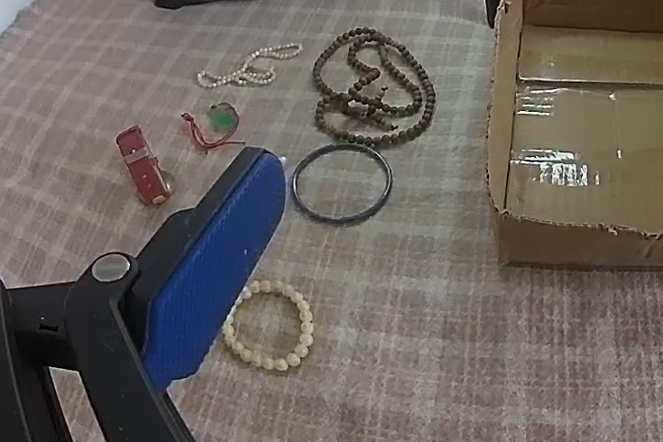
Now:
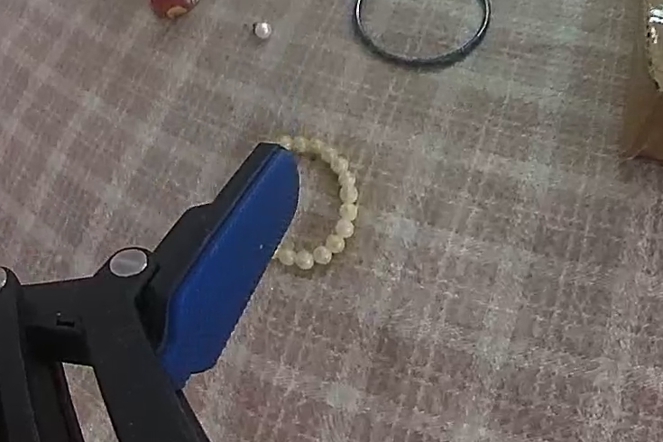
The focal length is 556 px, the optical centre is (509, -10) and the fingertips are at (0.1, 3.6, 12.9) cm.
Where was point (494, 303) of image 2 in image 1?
[419, 377]
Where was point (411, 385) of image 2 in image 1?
[369, 441]
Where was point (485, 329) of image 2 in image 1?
[415, 396]
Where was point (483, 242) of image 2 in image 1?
[405, 337]
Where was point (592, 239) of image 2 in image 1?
[483, 325]
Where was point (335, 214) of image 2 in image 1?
[298, 330]
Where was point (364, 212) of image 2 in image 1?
[318, 327]
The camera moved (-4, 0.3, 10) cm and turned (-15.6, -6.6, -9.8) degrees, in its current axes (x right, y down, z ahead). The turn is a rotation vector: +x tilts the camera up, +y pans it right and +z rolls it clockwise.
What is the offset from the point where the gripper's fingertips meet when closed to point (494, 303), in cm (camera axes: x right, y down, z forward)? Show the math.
In image 1: (419, 377)
Lens distortion: too large to triangulate
Depth ≈ 19.7 cm
Right of the camera ≈ -0.6 cm
Down from the camera ≈ 12.5 cm
Offset = (right, down, depth) - fingertips = (-0.6, 12.5, 19.7) - (0.1, 3.6, 12.9) = (-0.7, 8.9, 6.8) cm
Would the fingertips close on that exact spot? no
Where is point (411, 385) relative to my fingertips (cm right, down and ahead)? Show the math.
In image 1: (369, 441)
Lens distortion: too large to triangulate
Depth ≈ 17.1 cm
Right of the camera ≈ -3.8 cm
Down from the camera ≈ 15.1 cm
Offset = (right, down, depth) - fingertips = (-3.8, 15.1, 17.1) - (0.1, 3.6, 12.9) = (-3.9, 11.5, 4.2) cm
Would the fingertips close on that exact spot? no
